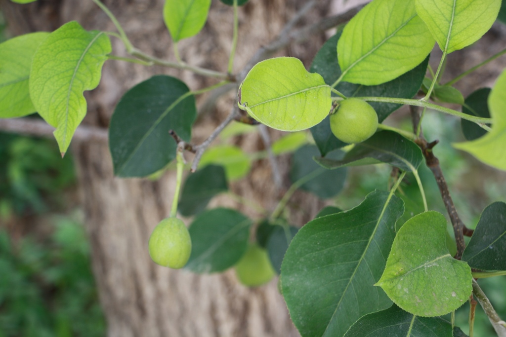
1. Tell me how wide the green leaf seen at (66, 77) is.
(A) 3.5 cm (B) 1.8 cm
A
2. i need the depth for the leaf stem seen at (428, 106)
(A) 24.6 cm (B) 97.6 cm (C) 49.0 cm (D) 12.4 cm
A
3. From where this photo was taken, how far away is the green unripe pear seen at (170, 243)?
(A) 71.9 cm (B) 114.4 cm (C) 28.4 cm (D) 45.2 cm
C
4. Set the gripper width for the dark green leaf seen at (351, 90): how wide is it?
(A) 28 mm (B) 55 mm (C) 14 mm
B
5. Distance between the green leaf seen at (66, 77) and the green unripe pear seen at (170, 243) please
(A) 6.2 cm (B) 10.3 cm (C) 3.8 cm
B
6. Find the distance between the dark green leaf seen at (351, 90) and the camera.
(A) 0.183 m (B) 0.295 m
B
